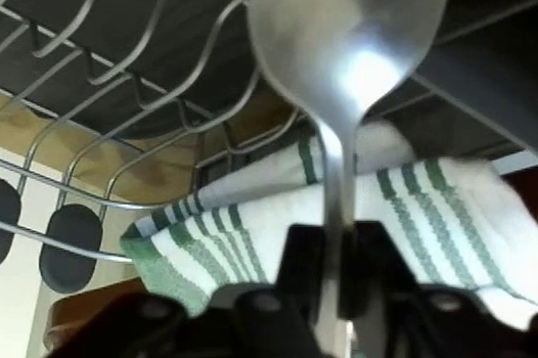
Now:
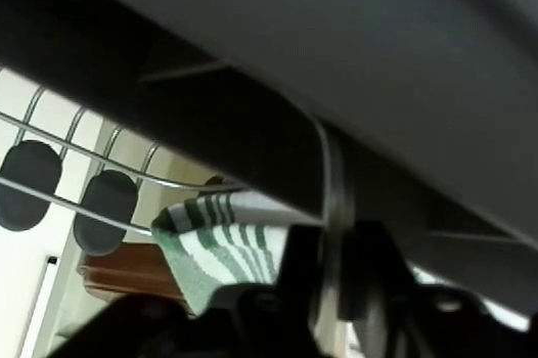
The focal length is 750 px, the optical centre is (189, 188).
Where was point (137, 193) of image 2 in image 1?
[102, 226]
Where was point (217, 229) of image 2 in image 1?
[191, 221]
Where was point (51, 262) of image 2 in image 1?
out of view
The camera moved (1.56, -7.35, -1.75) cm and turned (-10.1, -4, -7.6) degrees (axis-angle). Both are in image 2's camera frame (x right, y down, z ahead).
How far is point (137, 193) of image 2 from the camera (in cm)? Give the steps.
Same point in image 1: (102, 226)
Lens distortion: small
With the camera's turn undone = (102, 226) rotated by (10.1, 4, 7.6) degrees = (159, 85)
Shift in y = 85 - 193 = -108 px
Pixels from centre = 85 - 188 = -103 px
Depth = (focal length · move down - pixels from centre · move ahead) / shift = (750 · (-7.35) - (-103) · (-1.75)) / (-108) = (-5512.5 - 180.25) / (-108) = -5692.75 / (-108) = 52.7 cm
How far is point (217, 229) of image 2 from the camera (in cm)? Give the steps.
Same point in image 1: (191, 221)
Lens distortion: small
With the camera's turn undone = (191, 221) rotated by (10.1, 4, 7.6) degrees = (248, 92)
Shift in y = 92 - 229 = -137 px
Pixels from centre = 92 - 188 = -96 px
Depth = (focal length · move down - pixels from centre · move ahead) / shift = (750 · (-7.35) - (-96) · (-1.75)) / (-137) = (-5512.5 - 168) / (-137) = -5680.5 / (-137) = 41.5 cm
